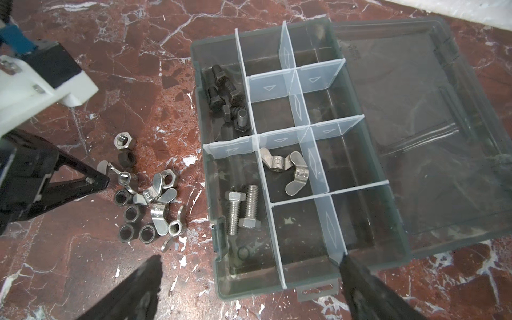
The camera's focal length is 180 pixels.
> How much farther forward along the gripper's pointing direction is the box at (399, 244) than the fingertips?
2.7 inches.
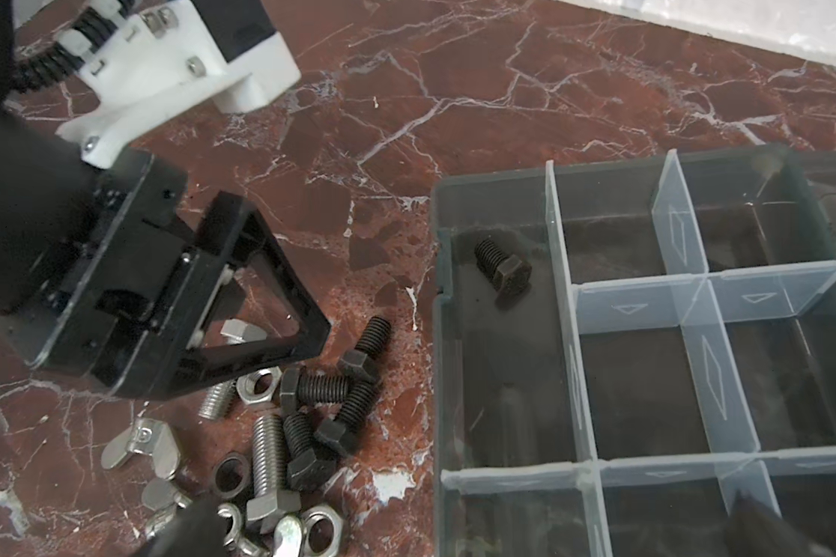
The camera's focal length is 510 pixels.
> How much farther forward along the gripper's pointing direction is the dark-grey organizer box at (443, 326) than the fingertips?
5.6 inches.
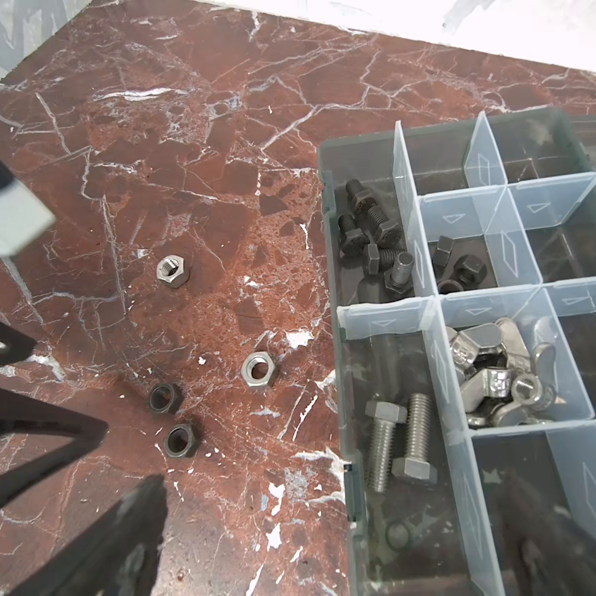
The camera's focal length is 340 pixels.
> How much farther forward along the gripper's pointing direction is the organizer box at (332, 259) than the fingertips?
6.2 inches.
